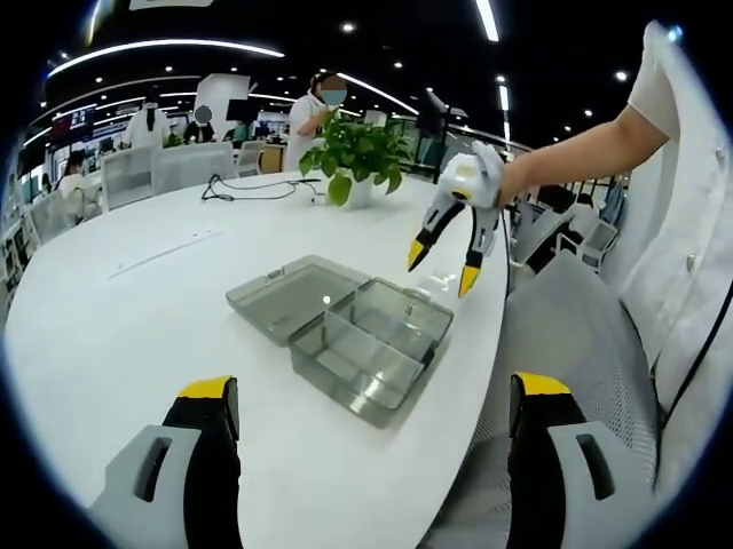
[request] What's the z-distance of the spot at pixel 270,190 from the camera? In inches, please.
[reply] That's 32.8 in.
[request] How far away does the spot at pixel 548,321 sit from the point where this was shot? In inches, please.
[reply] 10.4 in, roughly.
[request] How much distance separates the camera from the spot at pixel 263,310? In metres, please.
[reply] The camera is 0.255 m from the spot at pixel 263,310.
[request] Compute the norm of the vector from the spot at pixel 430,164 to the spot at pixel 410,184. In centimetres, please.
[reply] Straight line: 67.4 cm.
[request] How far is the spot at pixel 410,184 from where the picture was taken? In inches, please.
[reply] It's roughly 58.1 in from the lens.
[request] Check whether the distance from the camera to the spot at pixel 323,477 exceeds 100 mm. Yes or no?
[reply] Yes.
